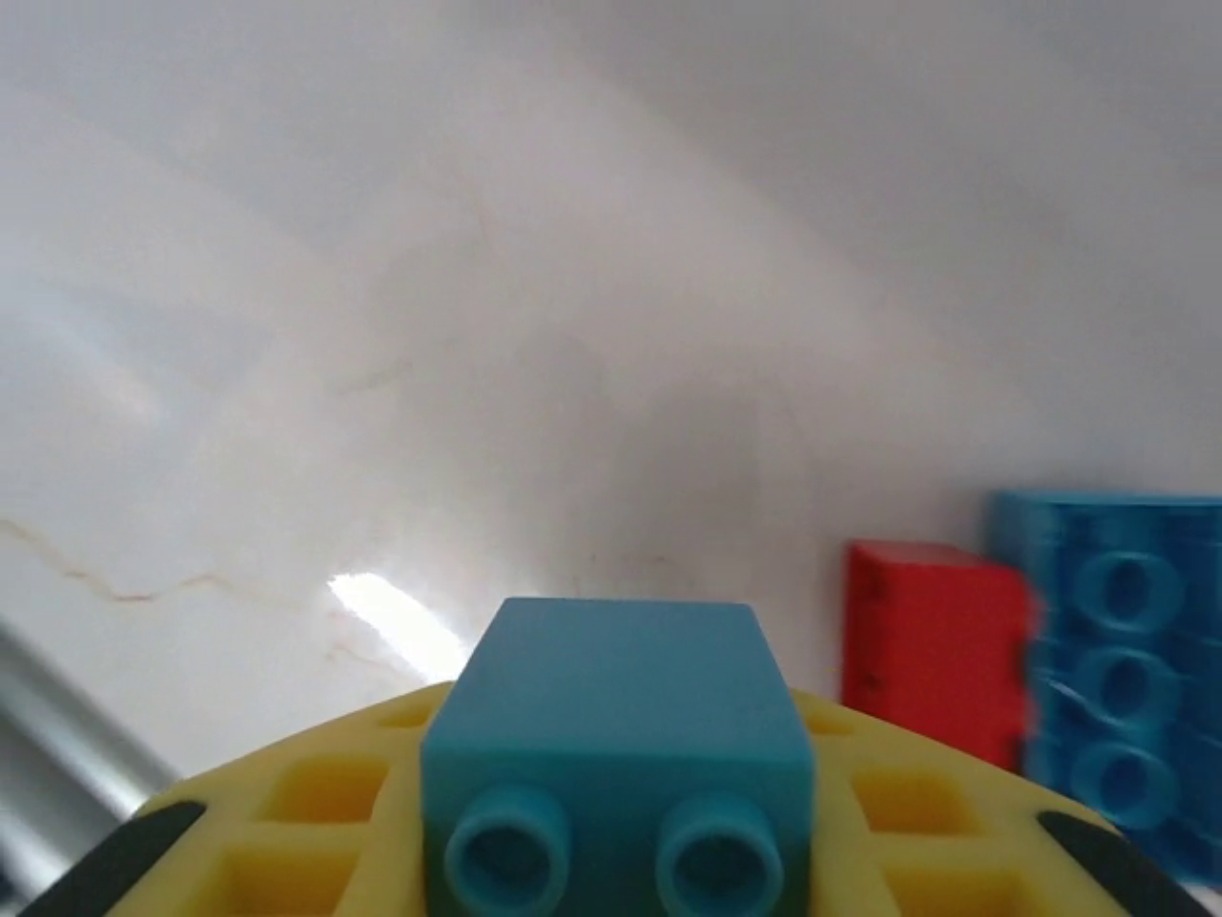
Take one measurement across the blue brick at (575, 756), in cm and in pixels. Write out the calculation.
True span ≈ 3.1 cm
Endpoints: (420, 757), (812, 755)
Span in pixels = √((812 - 420)² + (757 - 755)²) = 392 px
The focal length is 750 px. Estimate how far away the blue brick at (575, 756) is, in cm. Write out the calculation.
Depth = focal length · true span / span in pixels = 750 · 3.1 / 392 = 5.9 cm
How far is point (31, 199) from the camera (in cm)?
16.2
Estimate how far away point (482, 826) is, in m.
0.057
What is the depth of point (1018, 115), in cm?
14.2
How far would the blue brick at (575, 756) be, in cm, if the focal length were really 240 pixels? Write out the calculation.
Depth = focal length · true span / span in pixels = 240 · 3.1 / 392 = 1.9 cm
